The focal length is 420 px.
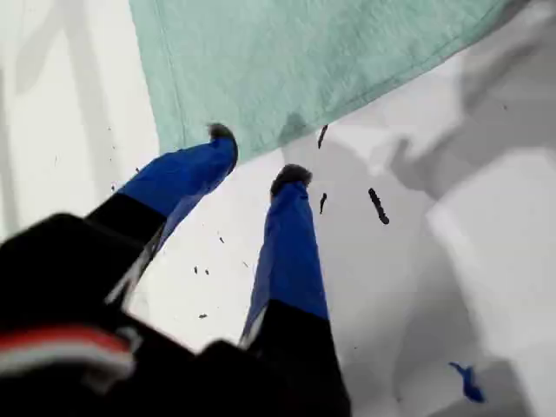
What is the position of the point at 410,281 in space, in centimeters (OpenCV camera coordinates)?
(5.3, 2.9, 16.9)

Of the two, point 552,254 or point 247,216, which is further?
point 247,216

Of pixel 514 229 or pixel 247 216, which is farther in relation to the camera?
pixel 247 216

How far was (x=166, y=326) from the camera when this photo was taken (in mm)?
261

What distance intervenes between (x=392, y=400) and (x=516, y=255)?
8.1 centimetres

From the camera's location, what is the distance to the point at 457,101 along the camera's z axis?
14.9cm

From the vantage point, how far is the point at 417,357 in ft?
0.57

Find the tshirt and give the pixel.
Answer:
(304, 61)

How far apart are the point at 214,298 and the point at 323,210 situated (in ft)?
0.29

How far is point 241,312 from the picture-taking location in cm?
22.4

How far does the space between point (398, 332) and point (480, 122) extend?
3.44 inches

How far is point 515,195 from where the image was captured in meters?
0.14

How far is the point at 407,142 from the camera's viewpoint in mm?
161

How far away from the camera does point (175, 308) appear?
25.4cm

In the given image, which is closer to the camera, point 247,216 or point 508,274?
point 508,274

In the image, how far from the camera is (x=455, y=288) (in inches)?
6.28

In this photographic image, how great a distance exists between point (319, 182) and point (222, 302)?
91mm

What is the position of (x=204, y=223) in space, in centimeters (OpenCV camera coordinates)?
(-3.8, 0.8, 22.9)
